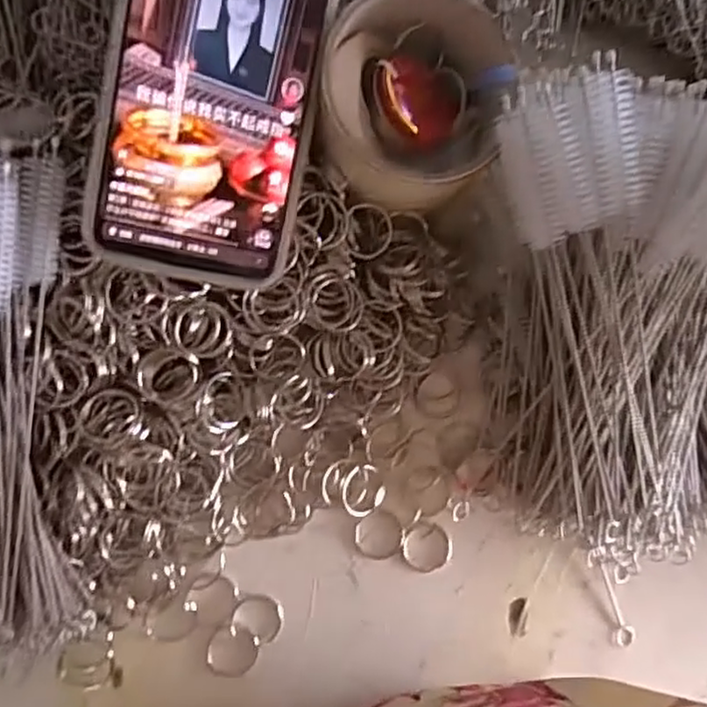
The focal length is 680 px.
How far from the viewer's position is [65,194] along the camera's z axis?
10.81 inches

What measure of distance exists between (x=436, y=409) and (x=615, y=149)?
0.15 m

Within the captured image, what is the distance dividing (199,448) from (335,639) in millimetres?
118

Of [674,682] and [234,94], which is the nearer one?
[234,94]

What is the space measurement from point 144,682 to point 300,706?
0.07 m

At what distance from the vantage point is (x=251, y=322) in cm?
30.1

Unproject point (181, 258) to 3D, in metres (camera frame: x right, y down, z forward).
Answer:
(-0.069, -0.038, 0.276)

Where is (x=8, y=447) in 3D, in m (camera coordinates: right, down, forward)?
(-0.140, 0.038, 0.280)

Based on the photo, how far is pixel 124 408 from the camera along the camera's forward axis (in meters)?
0.30

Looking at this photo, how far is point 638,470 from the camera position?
1.043 feet

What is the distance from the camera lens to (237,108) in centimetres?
26.7

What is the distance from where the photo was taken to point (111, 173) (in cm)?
25.9

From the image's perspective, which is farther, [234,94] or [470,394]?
[470,394]

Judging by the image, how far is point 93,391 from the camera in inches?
11.56

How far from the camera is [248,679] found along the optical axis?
328 mm

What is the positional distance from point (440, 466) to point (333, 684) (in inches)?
4.66

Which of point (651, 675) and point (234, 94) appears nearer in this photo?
point (234, 94)

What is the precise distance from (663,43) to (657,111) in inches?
4.19

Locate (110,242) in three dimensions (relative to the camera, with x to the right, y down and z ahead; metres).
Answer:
(-0.094, -0.043, 0.265)

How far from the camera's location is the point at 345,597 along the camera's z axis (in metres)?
0.34

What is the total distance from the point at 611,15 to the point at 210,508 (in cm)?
30.6
